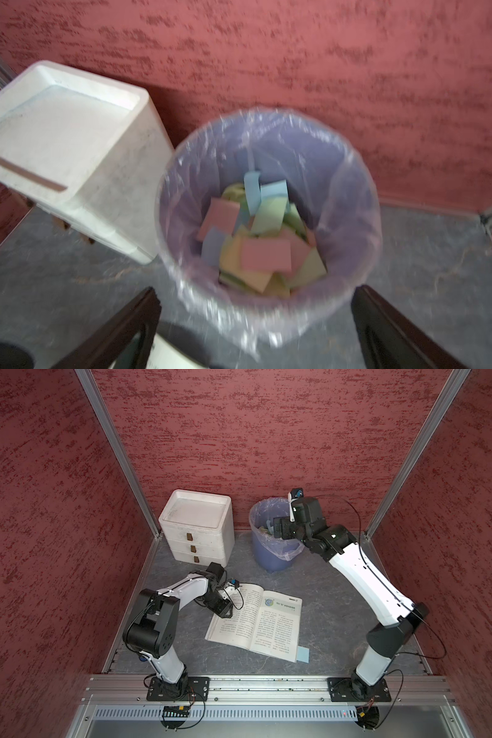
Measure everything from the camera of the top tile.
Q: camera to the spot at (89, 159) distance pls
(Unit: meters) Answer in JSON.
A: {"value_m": 0.315}
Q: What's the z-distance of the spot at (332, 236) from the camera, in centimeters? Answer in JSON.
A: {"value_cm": 27.6}
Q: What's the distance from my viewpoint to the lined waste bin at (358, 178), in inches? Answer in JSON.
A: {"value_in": 9.5}
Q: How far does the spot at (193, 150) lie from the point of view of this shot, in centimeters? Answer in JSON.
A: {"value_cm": 27.4}
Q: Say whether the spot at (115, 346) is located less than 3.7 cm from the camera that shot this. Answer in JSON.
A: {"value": false}
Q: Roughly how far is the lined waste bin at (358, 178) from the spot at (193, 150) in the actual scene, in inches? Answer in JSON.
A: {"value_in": 8.2}
